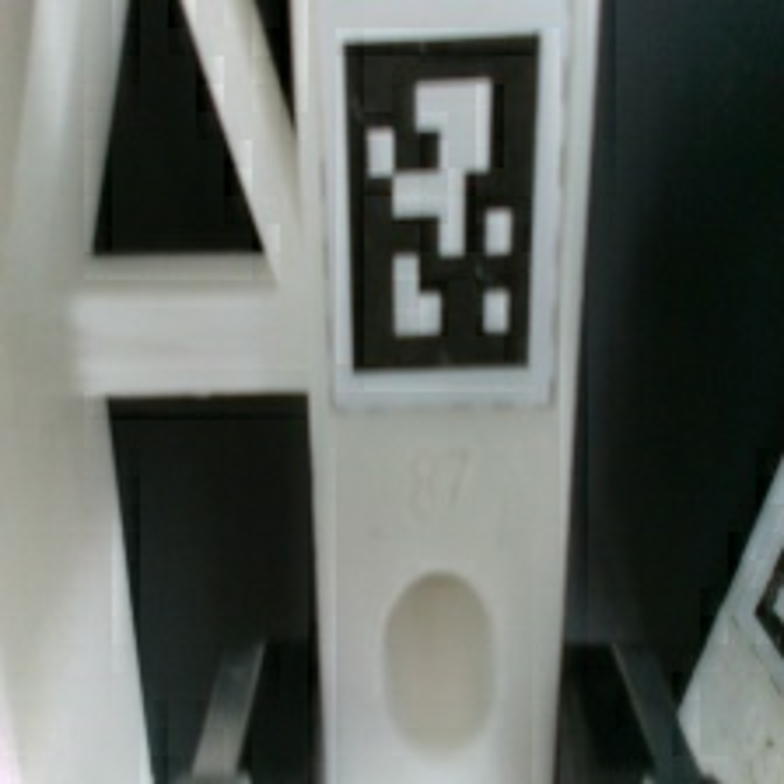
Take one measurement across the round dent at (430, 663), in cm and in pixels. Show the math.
Actual size ≈ 1.2 cm
Edge pixels: (386, 663), (491, 663)
Size in pixels = 491 - 386 = 105 px
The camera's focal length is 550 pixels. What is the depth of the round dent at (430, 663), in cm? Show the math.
Distance from the camera = focal length · actual size / size in pixels = 550 · 1.2 / 105 = 6.3 cm
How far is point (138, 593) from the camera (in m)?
0.101
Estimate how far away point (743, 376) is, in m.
0.093
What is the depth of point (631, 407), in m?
0.095
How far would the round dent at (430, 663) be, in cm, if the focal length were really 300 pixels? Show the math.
Distance from the camera = focal length · actual size / size in pixels = 300 · 1.2 / 105 = 3.4 cm
